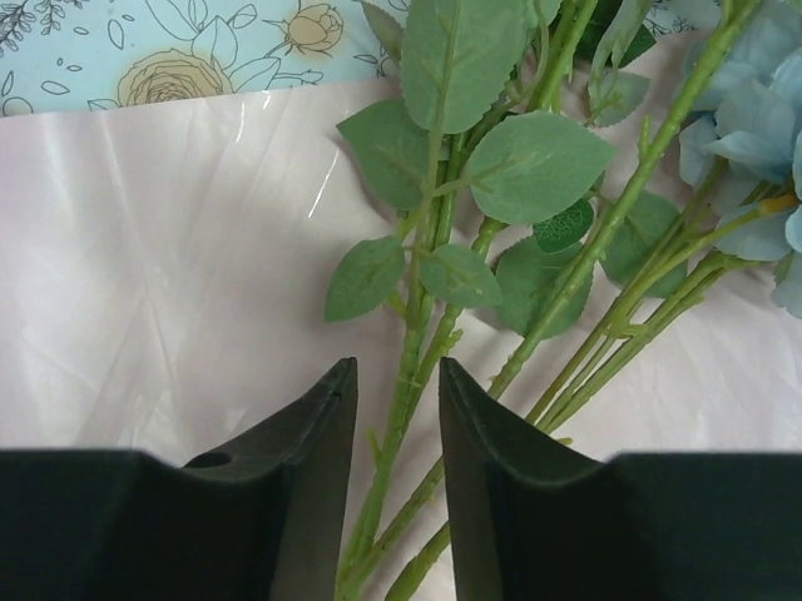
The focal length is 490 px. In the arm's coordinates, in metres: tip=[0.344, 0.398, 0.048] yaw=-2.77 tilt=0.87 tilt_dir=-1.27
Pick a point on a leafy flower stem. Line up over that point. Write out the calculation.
Leafy flower stem: pixel (722, 38)
Where the gripper would land: (394, 363)
Offset right in the picture ~ 0.106 m
Offset up in the picture ~ 0.106 m
Picture right, in the arm's axes = (cos(yaw), sin(yaw)) = (cos(-2.77), sin(-2.77)) = (-0.932, -0.363)
Picture up, in the arm's axes = (-sin(yaw), cos(yaw)) = (0.363, -0.932)
Move = offset right * picture right + offset up * picture up = 0.106 * (-0.932, -0.363) + 0.106 * (0.363, -0.932) = (-0.060, -0.137) m
New position = tip + move = (0.344, 0.398) + (-0.060, -0.137) = (0.284, 0.261) m
Distance to move = sqrt((-0.060)**2 + (-0.137)**2) = 0.150 m
Already lined up (within 0.02 m)? 0.150 >= 0.02, so no
